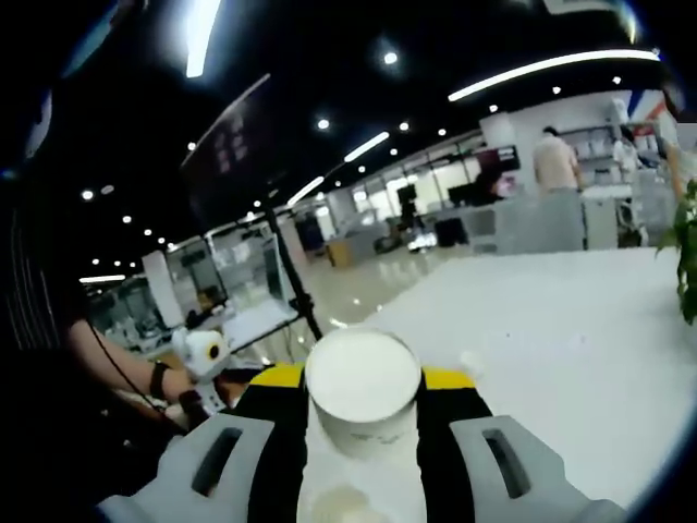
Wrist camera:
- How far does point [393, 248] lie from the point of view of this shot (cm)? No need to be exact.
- 577 cm
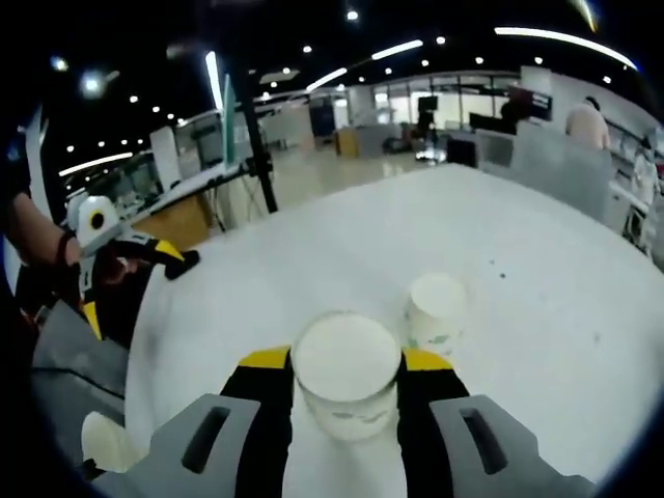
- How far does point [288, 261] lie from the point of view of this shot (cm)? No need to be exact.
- 37 cm
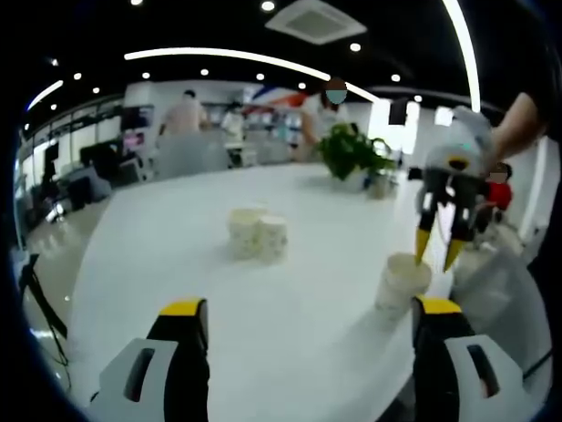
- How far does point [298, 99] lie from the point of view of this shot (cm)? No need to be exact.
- 551 cm
